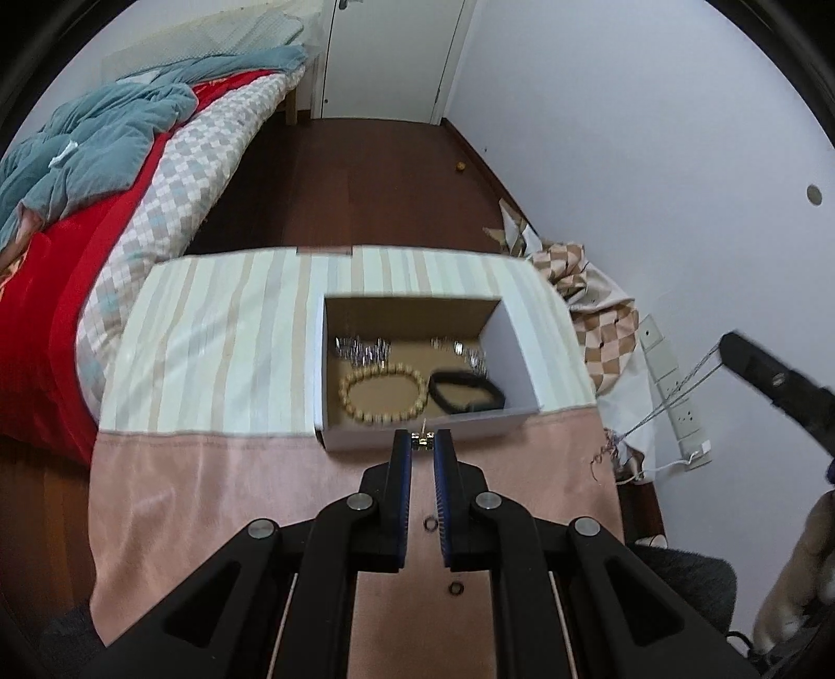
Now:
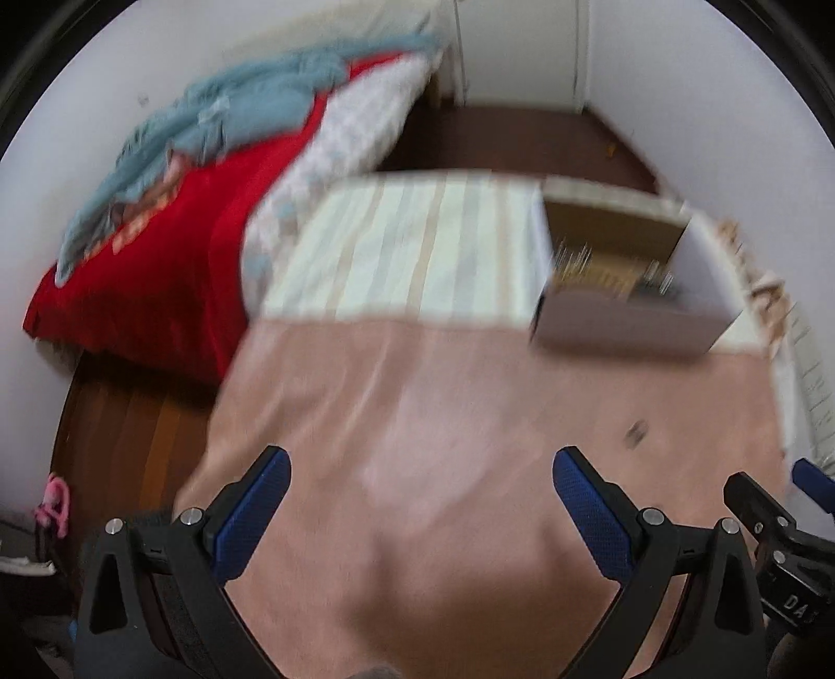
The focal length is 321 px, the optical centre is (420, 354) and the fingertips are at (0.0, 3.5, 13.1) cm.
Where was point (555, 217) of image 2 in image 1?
[344, 315]
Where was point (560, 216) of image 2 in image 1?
[348, 311]
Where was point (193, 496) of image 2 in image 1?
[100, 607]
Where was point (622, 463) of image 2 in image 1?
[422, 546]
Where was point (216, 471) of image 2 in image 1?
[108, 586]
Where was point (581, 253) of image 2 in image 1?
[377, 346]
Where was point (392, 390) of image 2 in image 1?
[212, 508]
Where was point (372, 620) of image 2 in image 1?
out of view
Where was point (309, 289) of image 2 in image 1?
[133, 402]
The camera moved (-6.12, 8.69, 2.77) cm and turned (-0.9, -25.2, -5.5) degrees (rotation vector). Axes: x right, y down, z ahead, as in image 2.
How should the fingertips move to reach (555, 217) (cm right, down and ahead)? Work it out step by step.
Match in image 1: (344, 315)
Lens distortion: too large to triangulate
Depth ≈ 25.5 cm
Right of the camera ≈ 12.3 cm
Down from the camera ≈ -12.6 cm
From the fingertips = (right, down, depth) − fingertips = (12.3, -12.6, 25.5) − (0.0, 3.5, 13.1) = (12.3, -16.1, 12.4) cm
Between the fingers? no
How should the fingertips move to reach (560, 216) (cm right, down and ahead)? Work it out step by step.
Match in image 1: (348, 311)
Lens distortion: too large to triangulate
Depth ≈ 25.2 cm
Right of the camera ≈ 12.7 cm
Down from the camera ≈ -12.6 cm
From the fingertips = (right, down, depth) − fingertips = (12.7, -12.6, 25.2) − (0.0, 3.5, 13.1) = (12.7, -16.1, 12.1) cm
Between the fingers? no
